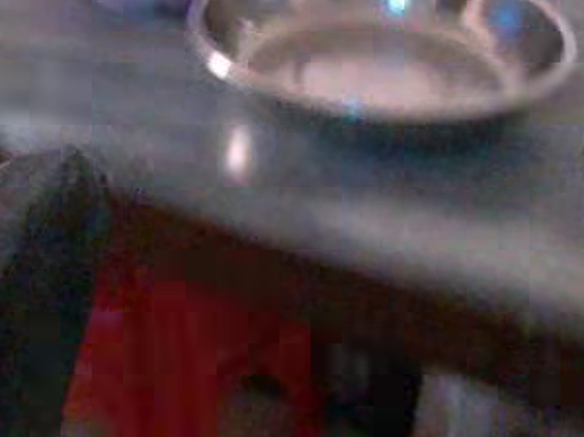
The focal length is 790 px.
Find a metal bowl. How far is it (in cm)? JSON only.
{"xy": [393, 39], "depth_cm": 35.7}
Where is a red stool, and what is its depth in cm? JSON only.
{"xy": [168, 350], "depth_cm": 58.9}
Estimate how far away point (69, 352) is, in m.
0.09
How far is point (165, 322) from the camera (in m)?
0.58
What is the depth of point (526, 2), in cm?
34.9
